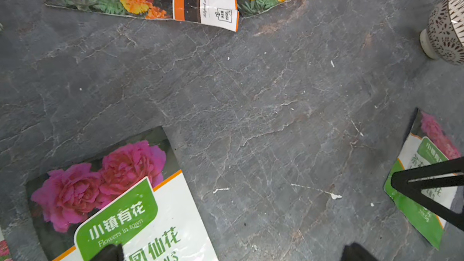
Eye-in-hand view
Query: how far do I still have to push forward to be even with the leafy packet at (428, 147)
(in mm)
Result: 235 millimetres or so.
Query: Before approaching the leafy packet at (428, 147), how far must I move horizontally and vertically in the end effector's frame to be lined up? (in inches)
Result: It's 11.0 inches right and 4.7 inches down.
